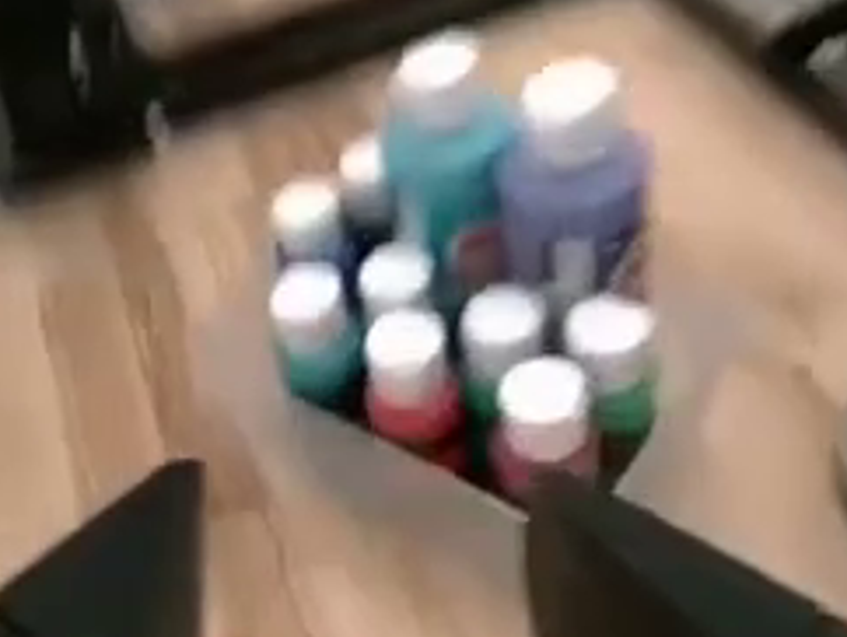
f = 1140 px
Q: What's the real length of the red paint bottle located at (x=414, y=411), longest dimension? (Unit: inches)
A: My estimate is 2 inches.
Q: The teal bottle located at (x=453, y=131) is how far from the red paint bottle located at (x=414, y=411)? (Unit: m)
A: Around 0.10 meters, point to point.
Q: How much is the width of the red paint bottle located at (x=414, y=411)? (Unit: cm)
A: It measures about 3 centimeters.
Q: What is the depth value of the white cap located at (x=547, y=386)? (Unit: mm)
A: The camera is 361 millimeters from the white cap located at (x=547, y=386).
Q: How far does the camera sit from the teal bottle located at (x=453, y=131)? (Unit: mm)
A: 396 millimeters or so.
